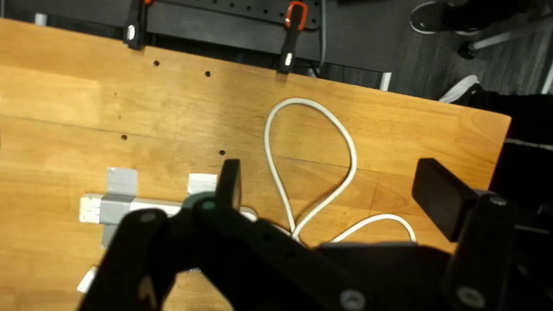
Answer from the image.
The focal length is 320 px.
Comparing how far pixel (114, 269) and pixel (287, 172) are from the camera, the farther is pixel (287, 172).
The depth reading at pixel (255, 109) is 538 mm.
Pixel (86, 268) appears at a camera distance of 569 mm.
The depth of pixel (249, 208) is 570 mm.
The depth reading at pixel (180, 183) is 554 mm.
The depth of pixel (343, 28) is 519 mm.
